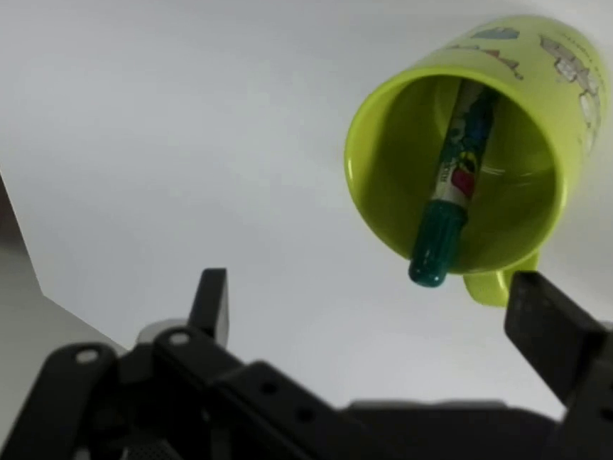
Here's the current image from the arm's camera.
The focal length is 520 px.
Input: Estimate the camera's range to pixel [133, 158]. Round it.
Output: Approximately 0.48 meters.
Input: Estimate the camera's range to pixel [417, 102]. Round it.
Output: Approximately 0.26 meters.
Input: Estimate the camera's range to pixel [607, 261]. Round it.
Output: Approximately 0.29 meters.
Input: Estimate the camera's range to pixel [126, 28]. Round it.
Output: Approximately 0.40 meters.
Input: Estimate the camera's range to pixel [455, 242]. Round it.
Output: Approximately 0.23 meters.
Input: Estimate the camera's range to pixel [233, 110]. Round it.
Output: Approximately 0.38 meters.
